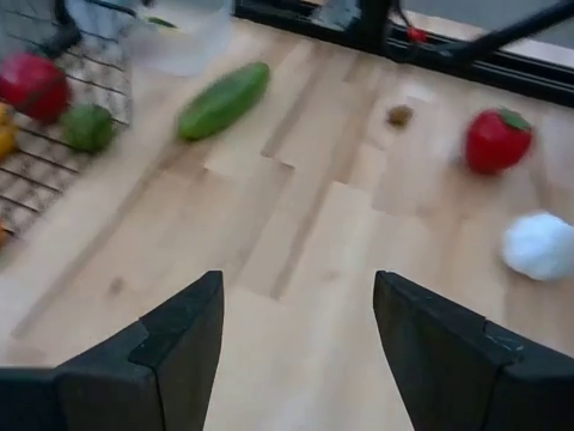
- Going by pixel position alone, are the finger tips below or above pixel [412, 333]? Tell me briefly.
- The finger tips appear above pixel [412, 333] in the 2D image.
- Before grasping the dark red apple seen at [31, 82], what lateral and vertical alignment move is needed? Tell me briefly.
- 24.9 cm to the left and 5.3 cm up.
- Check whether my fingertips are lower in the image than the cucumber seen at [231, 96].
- Yes.
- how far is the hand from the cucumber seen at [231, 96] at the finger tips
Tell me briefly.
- Approximately 36.6 cm.
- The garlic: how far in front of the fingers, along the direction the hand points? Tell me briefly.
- Looks like 20.3 cm.
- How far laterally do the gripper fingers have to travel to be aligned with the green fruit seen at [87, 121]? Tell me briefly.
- Approximately 19.0 cm to the left.
